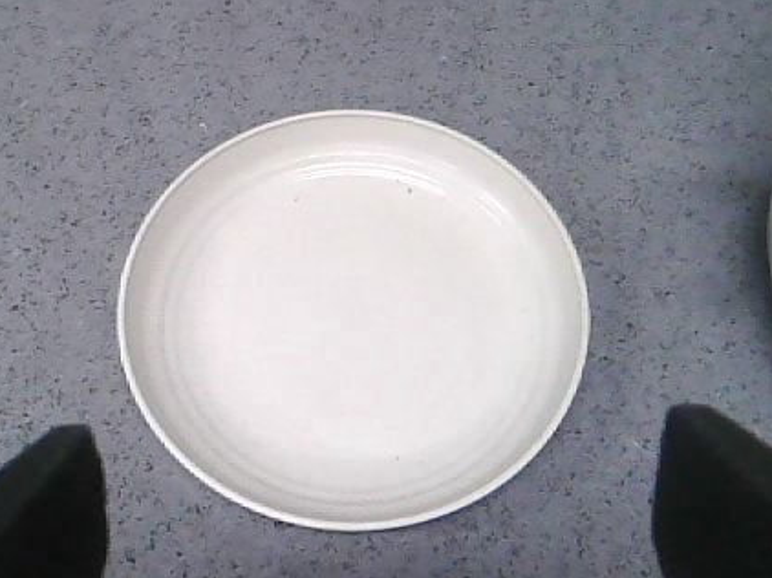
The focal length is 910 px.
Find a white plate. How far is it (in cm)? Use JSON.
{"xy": [355, 313], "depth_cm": 39.8}
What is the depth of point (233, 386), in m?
0.377
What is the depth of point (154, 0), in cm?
50.5
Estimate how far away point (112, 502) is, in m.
0.360
